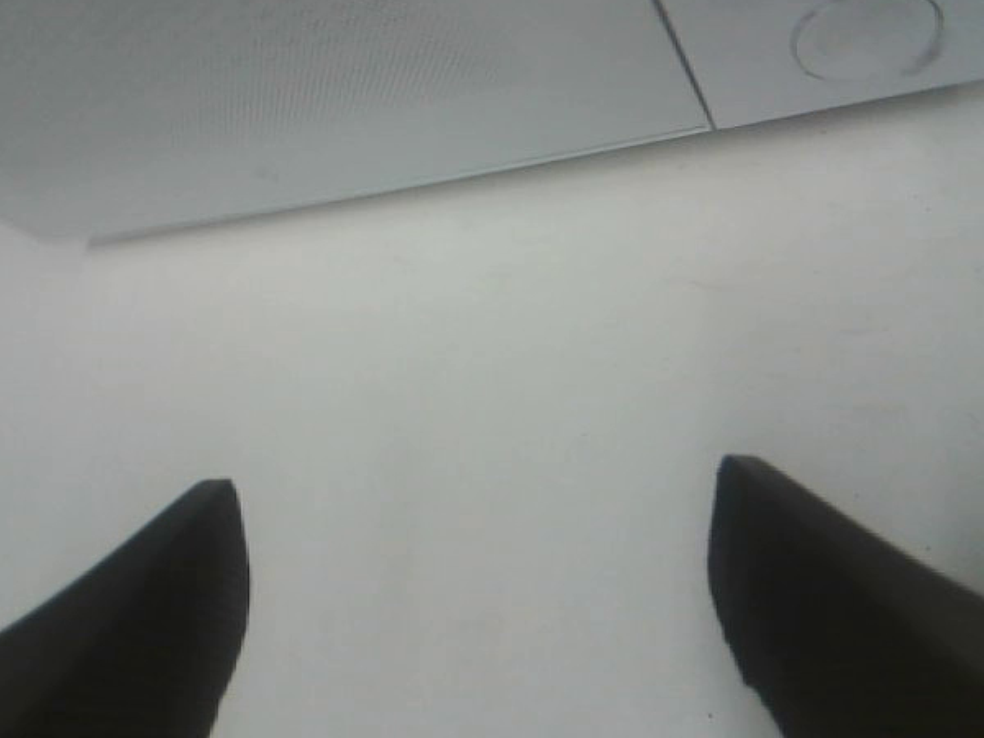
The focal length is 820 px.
Please report the distance between the lens and the round button. In centimeters, please. Answer in a sentence. Answer: The round button appears at a camera distance of 22 cm.
In the robot's wrist image, does the tool tip move up or down to aim at the round button? Answer in a sentence. Answer: For the fingers to point right at the round button, the wrist-cam view says move up.
Is the round button leftward or rightward of the gripper? Answer in a sentence. Answer: The lateral correction needed for the round button is to the right.
